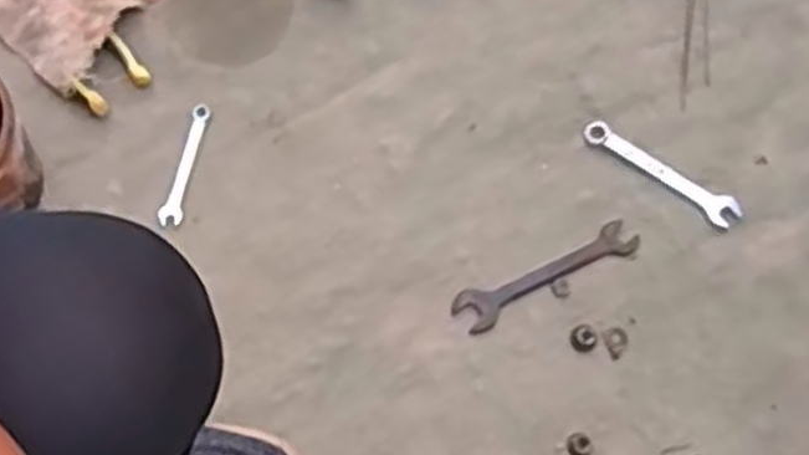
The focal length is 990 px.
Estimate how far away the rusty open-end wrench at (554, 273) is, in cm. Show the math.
Edge pixels: (454, 317), (631, 235)
Real size parallel to the image plane ≈ 16.5 cm
Size in the image = √((631 - 454)² + (317 - 235)²) = 195 px
Depth = focal length × real size / size in the image = 990 × 16.5 / 195 = 83.8 cm
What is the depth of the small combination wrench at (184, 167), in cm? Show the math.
Edge pixels: (207, 106), (165, 229)
Real size parallel to the image plane ≈ 11.3 cm
Size in the image = √((207 - 165)² + (229 - 106)²) = 130 px
Depth = focal length × real size / size in the image = 990 × 11.3 / 130 = 86.1 cm
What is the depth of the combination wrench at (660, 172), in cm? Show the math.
Edge pixels: (588, 124), (739, 222)
Real size parallel to the image plane ≈ 15.5 cm
Size in the image = √((739 - 588)² + (222 - 124)²) = 180 px
Depth = focal length × real size / size in the image = 990 × 15.5 / 180 = 85.2 cm
